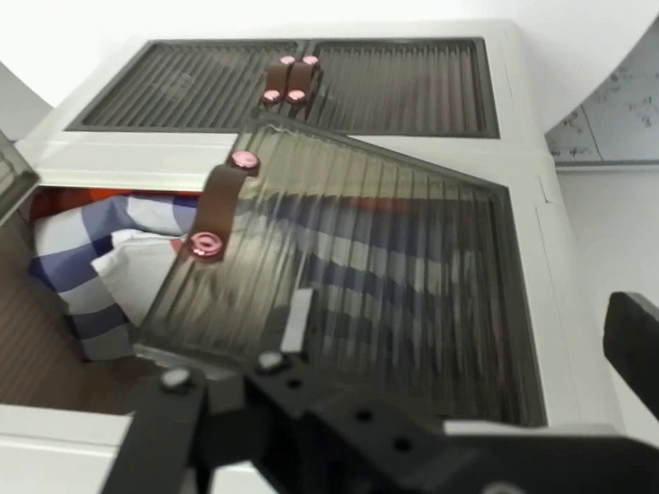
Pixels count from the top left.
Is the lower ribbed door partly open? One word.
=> Yes
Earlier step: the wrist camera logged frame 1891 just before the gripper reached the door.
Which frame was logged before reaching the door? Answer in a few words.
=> Frame 1891
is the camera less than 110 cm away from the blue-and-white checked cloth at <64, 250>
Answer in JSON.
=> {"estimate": true}
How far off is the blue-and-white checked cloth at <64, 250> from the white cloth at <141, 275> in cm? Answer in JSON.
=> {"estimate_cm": 7}
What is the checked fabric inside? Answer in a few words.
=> A white-framed storage cabinet
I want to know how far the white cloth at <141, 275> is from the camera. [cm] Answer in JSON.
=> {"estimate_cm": 49}
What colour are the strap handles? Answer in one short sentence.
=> The strap handles are brown.
